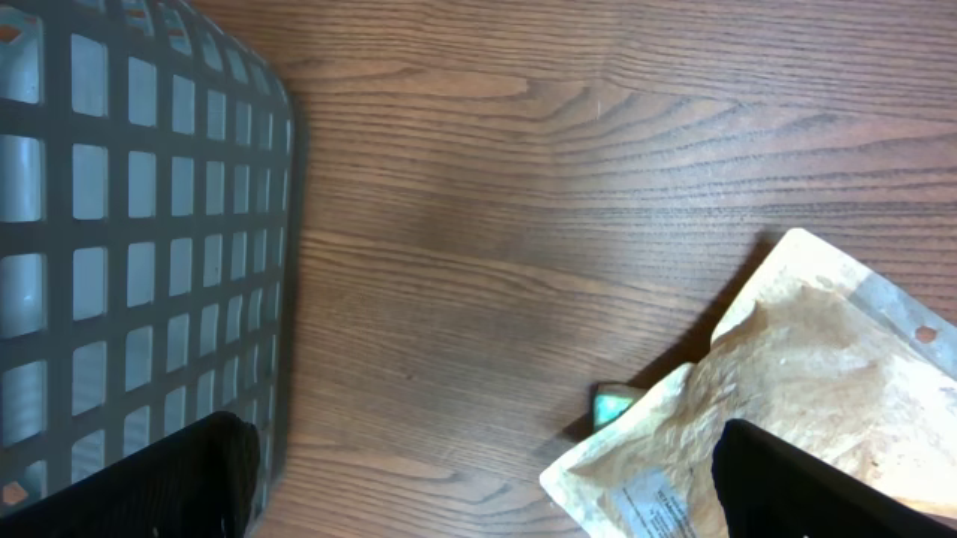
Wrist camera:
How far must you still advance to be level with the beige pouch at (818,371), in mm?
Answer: 120 mm
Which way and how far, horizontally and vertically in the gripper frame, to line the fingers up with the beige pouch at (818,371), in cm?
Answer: 16.7 cm to the right, 7.6 cm down
